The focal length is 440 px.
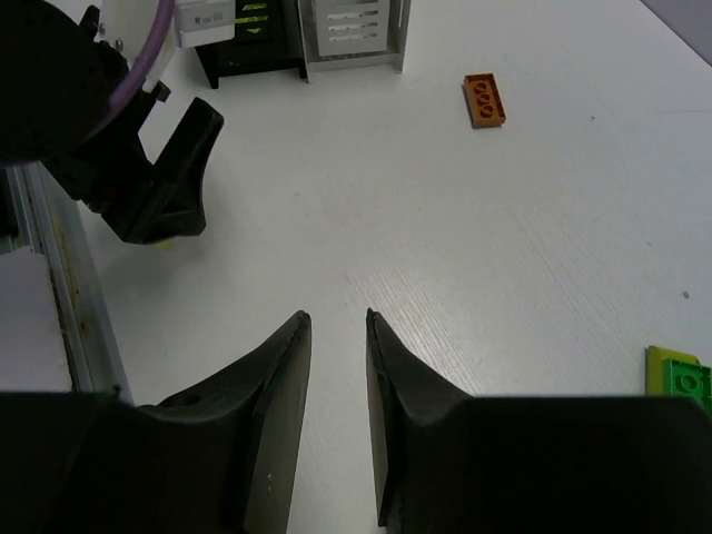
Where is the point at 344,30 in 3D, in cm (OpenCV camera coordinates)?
(-1.2, -25.0, 44.6)

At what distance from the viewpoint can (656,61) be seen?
50.0cm

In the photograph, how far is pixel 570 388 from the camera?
36.4cm

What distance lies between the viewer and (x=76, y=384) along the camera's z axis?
368 mm

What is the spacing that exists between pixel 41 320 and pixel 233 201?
0.201 metres

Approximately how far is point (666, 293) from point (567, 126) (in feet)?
0.653

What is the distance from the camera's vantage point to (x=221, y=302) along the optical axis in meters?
0.395

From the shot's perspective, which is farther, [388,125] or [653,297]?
[388,125]

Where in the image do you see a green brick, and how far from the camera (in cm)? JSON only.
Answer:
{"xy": [681, 381], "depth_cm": 33.4}

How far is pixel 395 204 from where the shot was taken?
432mm

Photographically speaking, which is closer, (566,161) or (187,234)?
(187,234)

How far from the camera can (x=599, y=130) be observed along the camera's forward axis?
1.523 ft

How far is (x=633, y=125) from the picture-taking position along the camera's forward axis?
46.7 cm

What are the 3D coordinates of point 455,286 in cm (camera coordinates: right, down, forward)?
(9.1, 1.2, 39.9)

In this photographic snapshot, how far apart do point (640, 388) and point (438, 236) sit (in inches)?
8.48

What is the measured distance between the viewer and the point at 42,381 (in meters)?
0.366

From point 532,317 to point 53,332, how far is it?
0.425 m

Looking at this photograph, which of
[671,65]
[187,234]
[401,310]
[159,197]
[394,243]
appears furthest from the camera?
[671,65]
